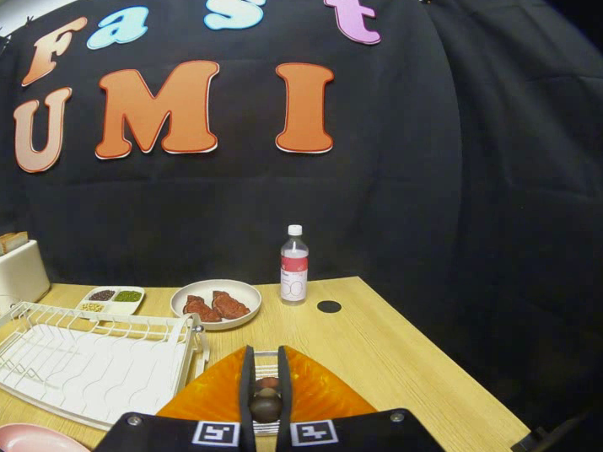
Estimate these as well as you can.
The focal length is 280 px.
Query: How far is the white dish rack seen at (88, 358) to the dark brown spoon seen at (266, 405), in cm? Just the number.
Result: 41.5
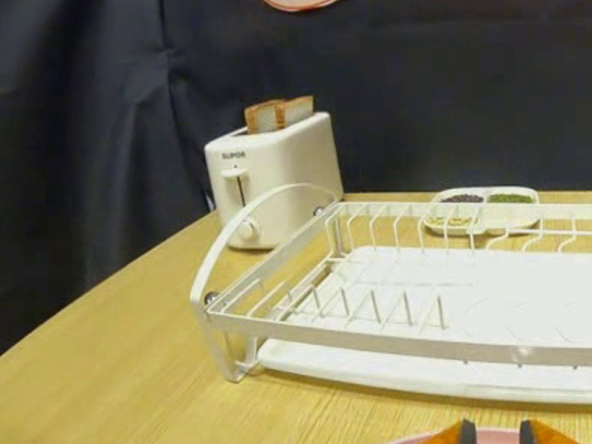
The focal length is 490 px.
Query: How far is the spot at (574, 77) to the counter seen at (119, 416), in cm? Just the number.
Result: 79.2
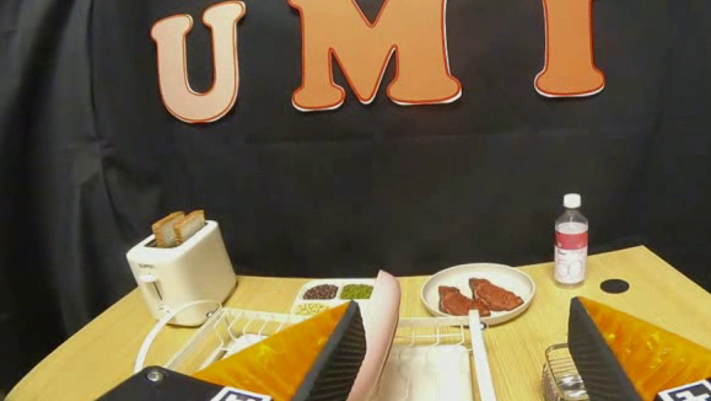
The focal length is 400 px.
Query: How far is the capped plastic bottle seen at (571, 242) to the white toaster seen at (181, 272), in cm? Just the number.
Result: 64.7
